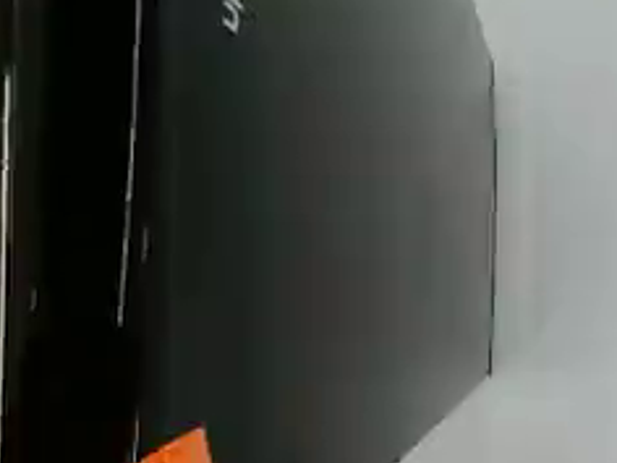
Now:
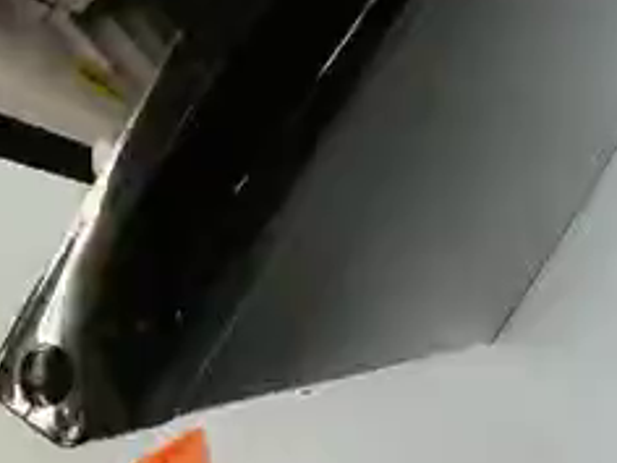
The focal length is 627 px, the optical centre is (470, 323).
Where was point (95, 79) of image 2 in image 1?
out of view
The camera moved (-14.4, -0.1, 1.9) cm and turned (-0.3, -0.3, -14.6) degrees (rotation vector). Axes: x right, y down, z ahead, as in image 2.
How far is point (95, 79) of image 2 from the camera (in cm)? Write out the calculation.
Same point in image 1: out of view, so can't triangulate
Depth by eye: about 32.4 cm
